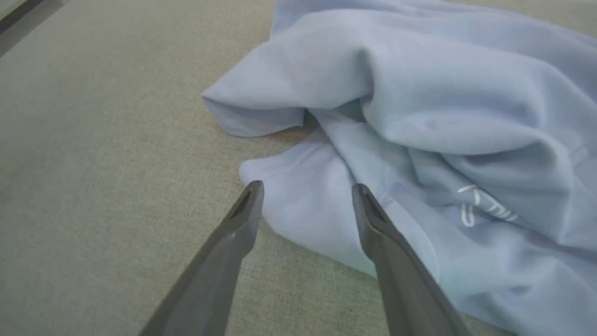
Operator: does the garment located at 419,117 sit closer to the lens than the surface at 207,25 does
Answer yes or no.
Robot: Yes.
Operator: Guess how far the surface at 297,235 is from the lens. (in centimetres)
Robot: From where the picture was taken, the surface at 297,235 is about 13.3 cm away.
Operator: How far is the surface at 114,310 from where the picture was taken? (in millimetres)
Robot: The depth of the surface at 114,310 is 141 mm.
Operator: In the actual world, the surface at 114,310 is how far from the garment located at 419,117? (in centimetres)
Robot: The surface at 114,310 and the garment located at 419,117 sit about 21.8 cm from each other.
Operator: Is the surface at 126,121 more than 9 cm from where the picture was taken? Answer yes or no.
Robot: Yes.
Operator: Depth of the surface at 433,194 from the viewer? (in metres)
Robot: The estimated depth of the surface at 433,194 from the camera is 0.140 m.
